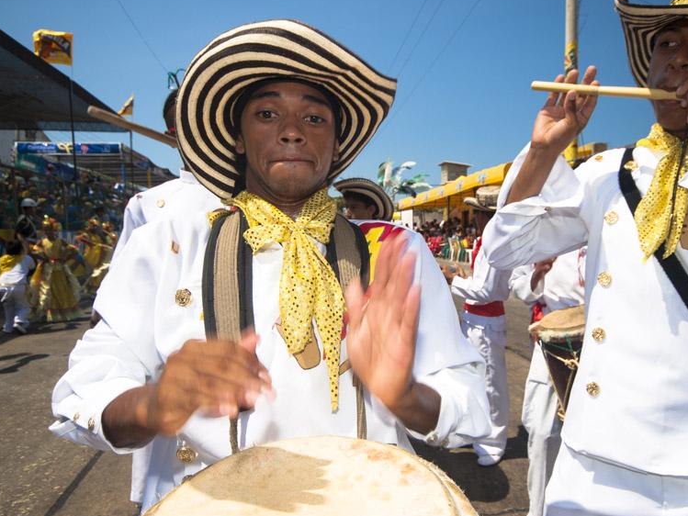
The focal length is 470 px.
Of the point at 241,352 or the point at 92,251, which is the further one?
the point at 92,251

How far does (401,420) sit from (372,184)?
3483 mm

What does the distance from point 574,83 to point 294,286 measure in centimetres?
114

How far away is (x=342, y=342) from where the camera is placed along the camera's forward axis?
4.23 ft

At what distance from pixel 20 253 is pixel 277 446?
8885mm

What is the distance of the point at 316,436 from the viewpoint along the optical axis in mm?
1145

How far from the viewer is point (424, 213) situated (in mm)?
36176

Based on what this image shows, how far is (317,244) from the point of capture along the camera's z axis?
145 cm

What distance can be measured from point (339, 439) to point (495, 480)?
2.63m

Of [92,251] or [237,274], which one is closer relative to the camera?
[237,274]

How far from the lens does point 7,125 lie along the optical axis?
18704mm

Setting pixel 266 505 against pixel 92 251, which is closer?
pixel 266 505

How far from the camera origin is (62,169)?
62.9 feet

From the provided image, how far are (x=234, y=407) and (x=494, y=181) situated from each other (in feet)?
49.2

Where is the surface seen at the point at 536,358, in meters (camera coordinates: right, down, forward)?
(1.20, 0.62, 2.85)

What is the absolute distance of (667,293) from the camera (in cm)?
143

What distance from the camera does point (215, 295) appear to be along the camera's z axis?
127cm

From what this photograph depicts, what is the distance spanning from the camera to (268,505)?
0.98 meters

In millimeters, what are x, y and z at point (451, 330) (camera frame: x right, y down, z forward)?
(300, 201, 1294)

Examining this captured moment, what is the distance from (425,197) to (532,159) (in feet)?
78.2

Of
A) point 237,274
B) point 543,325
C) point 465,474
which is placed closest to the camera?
point 237,274

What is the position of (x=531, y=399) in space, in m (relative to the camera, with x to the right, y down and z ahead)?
(1.12, 0.85, 2.74)

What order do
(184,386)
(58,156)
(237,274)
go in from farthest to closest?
1. (58,156)
2. (237,274)
3. (184,386)
